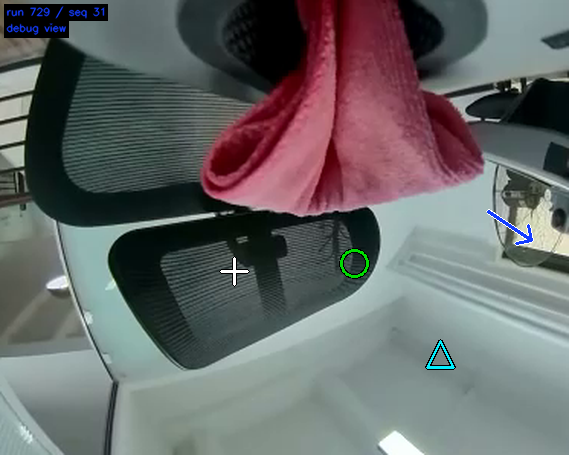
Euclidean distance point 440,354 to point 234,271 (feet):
10.0
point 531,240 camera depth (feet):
4.8
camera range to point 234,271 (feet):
1.0
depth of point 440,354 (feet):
7.1
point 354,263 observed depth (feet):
1.1
